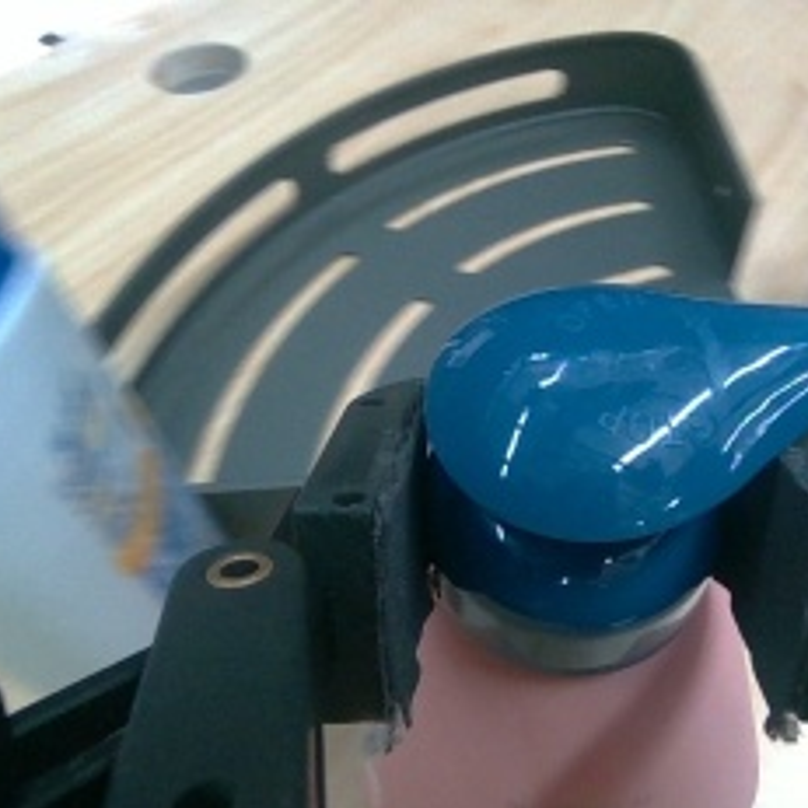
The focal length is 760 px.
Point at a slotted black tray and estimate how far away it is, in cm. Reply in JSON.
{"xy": [533, 169], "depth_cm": 33.7}
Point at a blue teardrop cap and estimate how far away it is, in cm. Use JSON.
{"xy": [620, 397], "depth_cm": 8.0}
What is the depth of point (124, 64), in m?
0.40
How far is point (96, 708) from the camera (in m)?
0.07
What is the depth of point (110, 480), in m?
0.12
